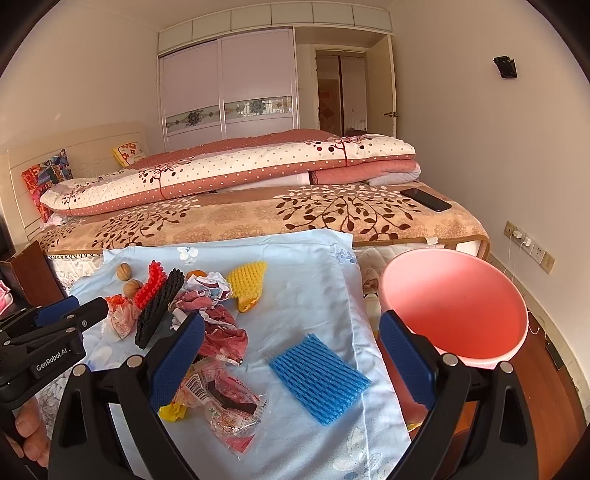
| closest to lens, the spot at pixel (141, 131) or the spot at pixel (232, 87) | spot at pixel (141, 131) |
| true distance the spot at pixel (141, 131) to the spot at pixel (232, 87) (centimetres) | 115 |
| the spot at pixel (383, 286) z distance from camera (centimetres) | 25 |
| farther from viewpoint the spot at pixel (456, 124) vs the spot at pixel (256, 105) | spot at pixel (256, 105) |
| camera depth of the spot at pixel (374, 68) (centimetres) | 218 |
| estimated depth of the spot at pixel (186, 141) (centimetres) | 242 |
